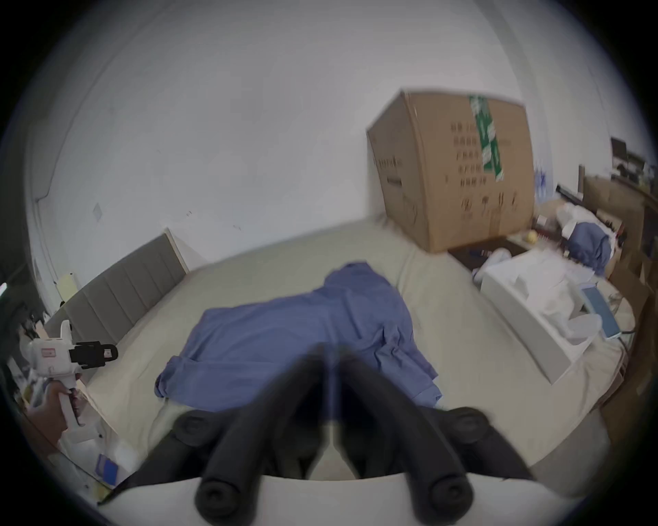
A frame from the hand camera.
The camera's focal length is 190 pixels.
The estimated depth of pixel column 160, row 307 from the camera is 800 mm.
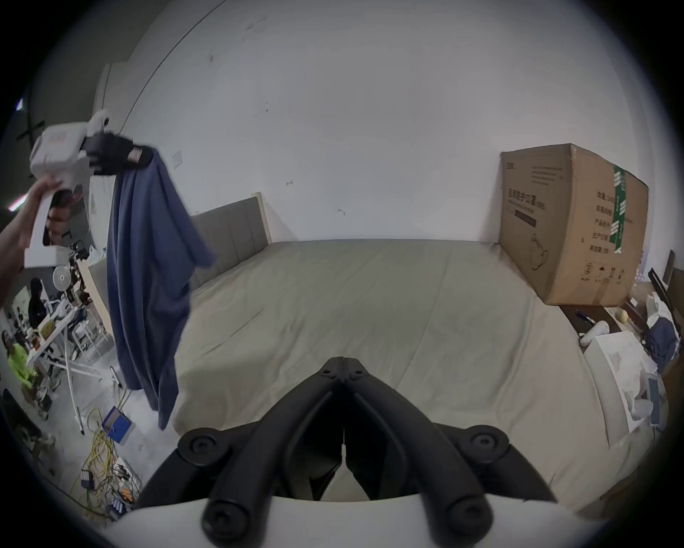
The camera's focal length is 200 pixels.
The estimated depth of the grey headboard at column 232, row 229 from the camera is 1093 mm.
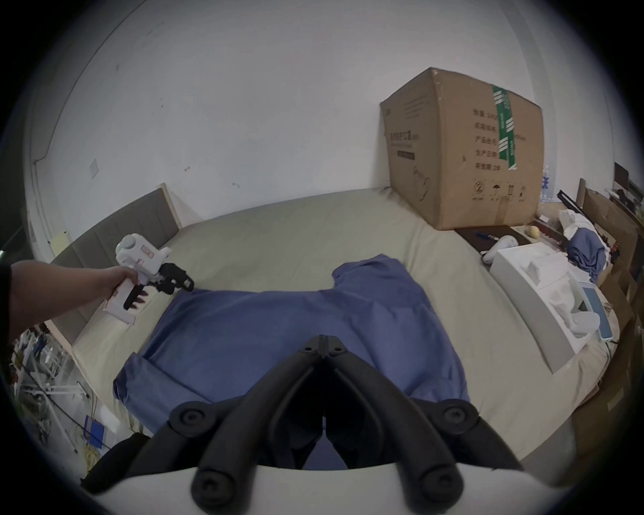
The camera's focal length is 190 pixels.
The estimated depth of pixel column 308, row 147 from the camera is 940 mm.
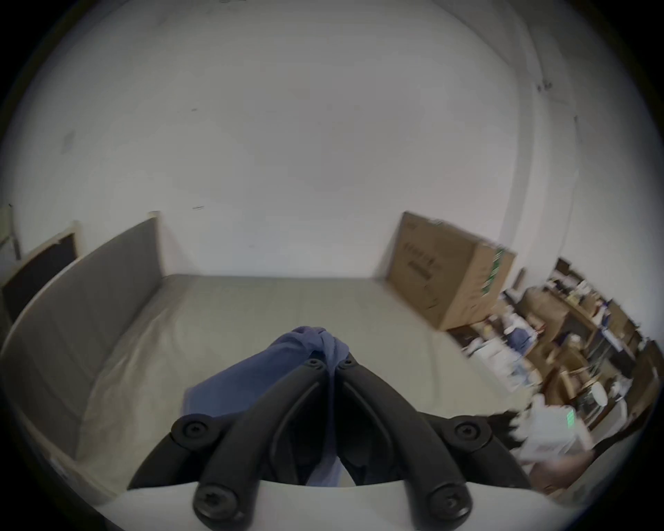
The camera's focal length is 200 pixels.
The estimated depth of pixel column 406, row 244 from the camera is 1208 mm.
